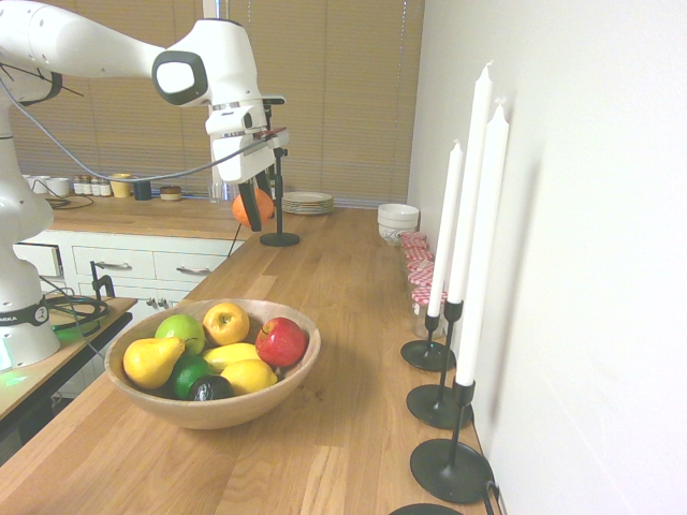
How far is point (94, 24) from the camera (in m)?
0.74
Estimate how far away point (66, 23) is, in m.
0.71
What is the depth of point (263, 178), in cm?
79.6
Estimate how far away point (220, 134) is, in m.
0.66
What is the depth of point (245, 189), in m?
0.72
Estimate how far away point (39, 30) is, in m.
0.70
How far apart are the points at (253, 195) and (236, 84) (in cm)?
18.1
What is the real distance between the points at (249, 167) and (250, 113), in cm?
8.7
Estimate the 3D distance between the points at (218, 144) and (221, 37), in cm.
16.3
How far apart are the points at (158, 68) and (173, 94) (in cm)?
4.5
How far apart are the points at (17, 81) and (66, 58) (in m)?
0.15
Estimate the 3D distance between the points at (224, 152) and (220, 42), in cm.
16.9
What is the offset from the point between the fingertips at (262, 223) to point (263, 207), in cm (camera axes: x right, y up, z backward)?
-0.2, 3.3, -2.1
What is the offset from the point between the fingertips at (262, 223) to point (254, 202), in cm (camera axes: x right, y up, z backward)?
-0.2, 3.3, 5.8
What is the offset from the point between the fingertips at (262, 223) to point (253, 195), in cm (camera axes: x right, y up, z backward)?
-0.3, 4.4, 6.1
